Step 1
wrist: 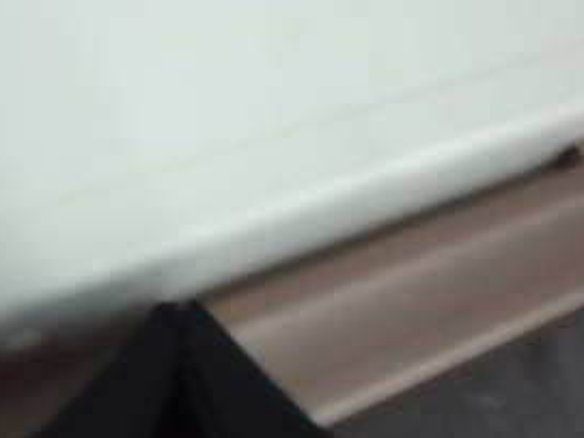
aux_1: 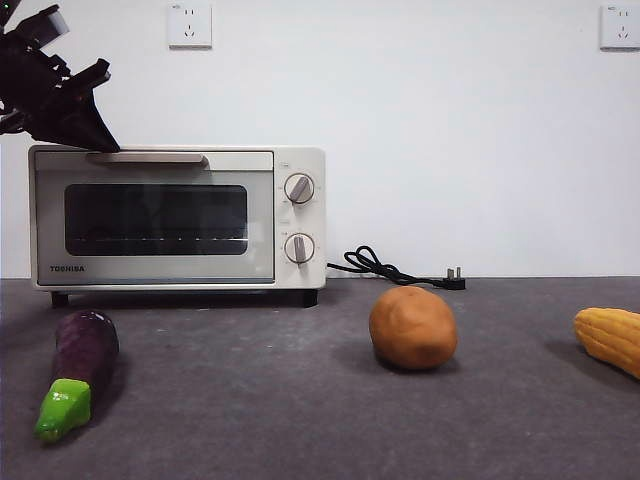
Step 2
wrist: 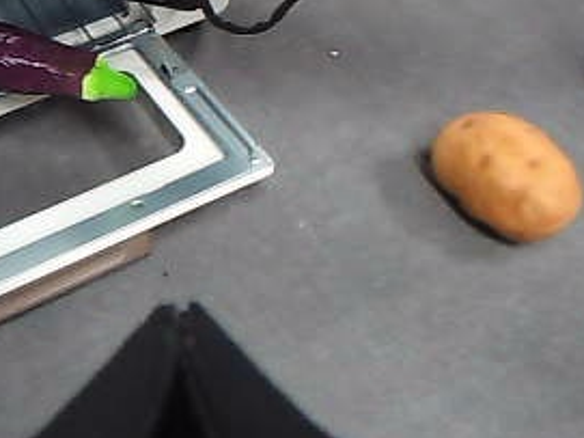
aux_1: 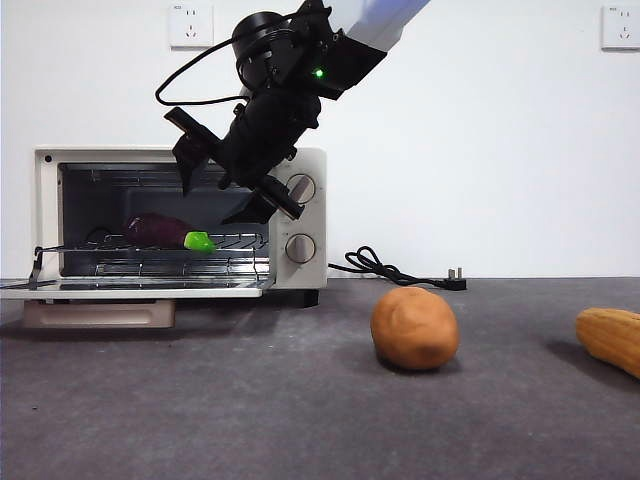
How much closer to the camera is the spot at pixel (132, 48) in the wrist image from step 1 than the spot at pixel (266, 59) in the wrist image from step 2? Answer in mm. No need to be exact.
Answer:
537
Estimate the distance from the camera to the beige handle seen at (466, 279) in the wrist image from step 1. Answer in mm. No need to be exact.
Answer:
169
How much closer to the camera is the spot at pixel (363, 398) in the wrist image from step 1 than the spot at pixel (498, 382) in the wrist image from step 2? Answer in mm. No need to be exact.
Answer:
398
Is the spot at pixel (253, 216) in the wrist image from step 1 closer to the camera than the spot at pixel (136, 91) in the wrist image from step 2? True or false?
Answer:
True
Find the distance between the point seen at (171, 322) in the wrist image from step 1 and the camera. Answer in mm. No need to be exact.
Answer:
123
